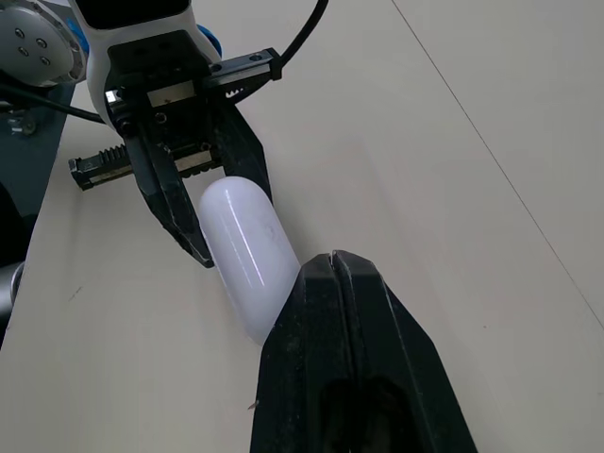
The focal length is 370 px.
Tell me how far into the scene pixel (232, 227) sits, measured from the camera. I need it in millimeters. A rough figure will do. -> Pixel (232, 227) sits about 98 mm away.
Which is the more distant of pixel (166, 41) and pixel (246, 214)? -> Pixel (166, 41) lies farther out.
Is pixel (74, 219) less than 670 mm out from the lens? -> yes
which is nearer, pixel (8, 310) or pixel (286, 311) -> It looks like pixel (286, 311) is nearer.
140 mm: is pixel (346, 184) farther than that from the camera? -> yes
If you measured straight from pixel (8, 310) to pixel (286, 311) with a ruler, what would you get? I need it in millimeters. A rough figure will do. -> About 290 mm, straight-line.
distance pixel (232, 227) and pixel (246, 214)
I need it in millimeters. A rough figure will do. -> About 5 mm, straight-line.
